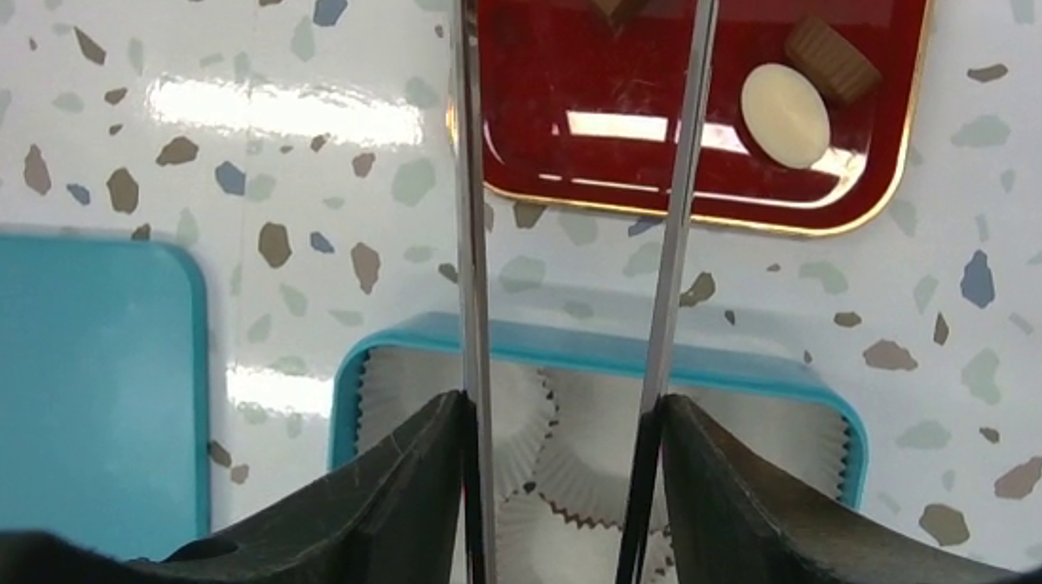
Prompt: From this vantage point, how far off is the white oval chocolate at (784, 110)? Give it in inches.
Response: around 10.4 inches

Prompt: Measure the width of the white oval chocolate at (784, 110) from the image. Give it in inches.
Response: around 1.1 inches

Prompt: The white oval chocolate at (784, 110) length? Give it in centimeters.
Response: around 3.9 centimeters

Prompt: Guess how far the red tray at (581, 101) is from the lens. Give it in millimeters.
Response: around 291 millimeters

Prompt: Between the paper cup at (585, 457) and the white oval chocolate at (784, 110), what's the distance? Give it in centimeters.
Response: around 15.3 centimeters

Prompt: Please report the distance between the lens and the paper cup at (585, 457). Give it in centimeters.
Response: around 30.5 centimeters

